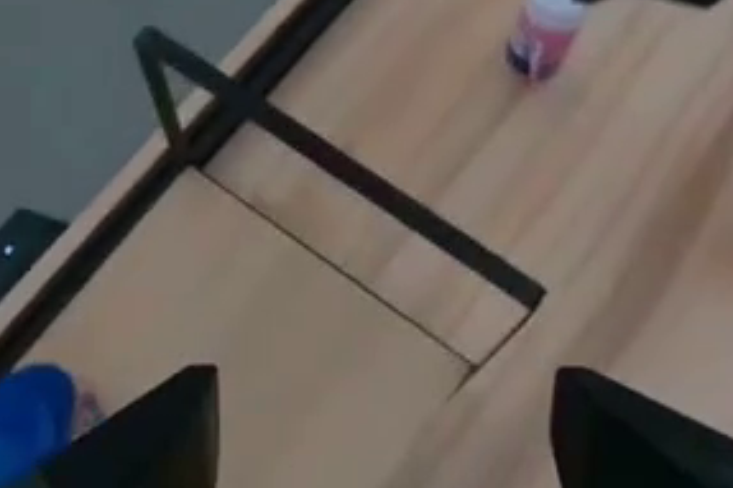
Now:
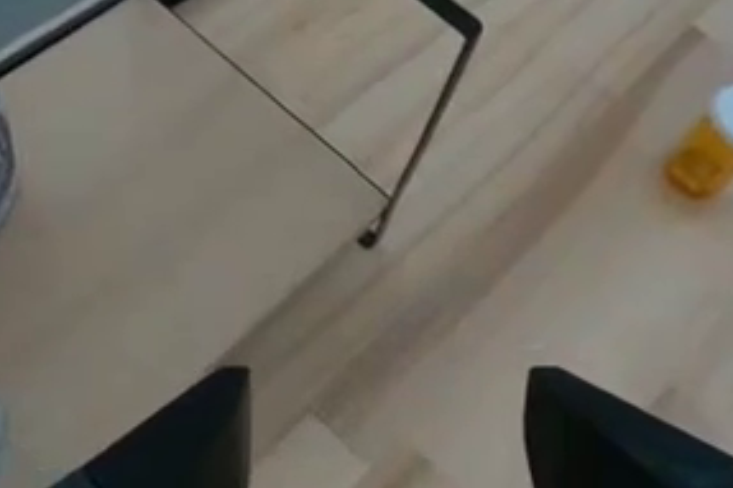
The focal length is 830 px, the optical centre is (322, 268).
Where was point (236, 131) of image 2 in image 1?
[305, 315]
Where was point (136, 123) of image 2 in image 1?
[207, 326]
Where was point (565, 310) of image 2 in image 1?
hidden
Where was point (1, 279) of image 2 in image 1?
out of view
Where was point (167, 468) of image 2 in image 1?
on the gripper
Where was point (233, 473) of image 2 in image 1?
on the gripper
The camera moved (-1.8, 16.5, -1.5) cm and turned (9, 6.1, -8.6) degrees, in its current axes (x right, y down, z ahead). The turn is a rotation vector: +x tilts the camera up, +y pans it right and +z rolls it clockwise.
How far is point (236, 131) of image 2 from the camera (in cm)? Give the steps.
In image 1: (305, 315)
Lens distortion: small
With the camera's turn undone = (305, 315) rotated by (-9, -6.1, 8.6) degrees = (198, 439)
Parallax in y = 439 - 131 = 308 px
Pixels from centre = 439 - 268 = 171 px
Depth = (focal length × move down - pixels from centre × move ahead) / parallax = (830 × 16.5 - 171 × (-1.5)) / 308 = (13695 - (-256.5)) / 308 = 13951.5 / 308 = 45.3 cm
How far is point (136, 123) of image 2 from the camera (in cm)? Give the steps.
In image 1: (207, 326)
Lens distortion: small
With the camera's turn undone = (207, 326) rotated by (-9, -6.1, 8.6) degrees = (94, 436)
Parallax in y = 436 - 123 = 313 px
Pixels from centre = 436 - 268 = 168 px
Depth = (focal length × move down - pixels from centre × move ahead) / parallax = (830 × 16.5 - 168 × (-1.5)) / 313 = (13695 - (-252)) / 313 = 13947 / 313 = 44.6 cm
